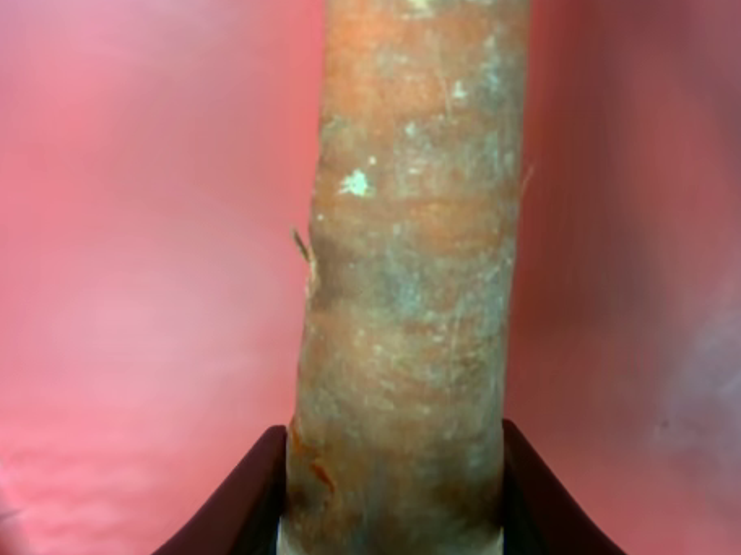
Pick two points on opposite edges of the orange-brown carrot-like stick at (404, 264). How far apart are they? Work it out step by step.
Real size ≈ 2.9 cm
Opposite edges: (313, 259), (511, 270)
Size in pixels = √((511 − 313)² + (270 − 259)²) = 198 px
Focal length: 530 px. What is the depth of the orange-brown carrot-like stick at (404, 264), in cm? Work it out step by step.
Depth = focal length × real size / size in pixels = 530 × 2.9 / 198 = 7.8 cm
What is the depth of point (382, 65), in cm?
6.8
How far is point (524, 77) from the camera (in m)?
0.072
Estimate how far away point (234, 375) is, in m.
0.133
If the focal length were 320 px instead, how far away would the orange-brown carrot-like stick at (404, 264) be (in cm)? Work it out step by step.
Depth = focal length × real size / size in pixels = 320 × 2.9 / 198 = 4.7 cm
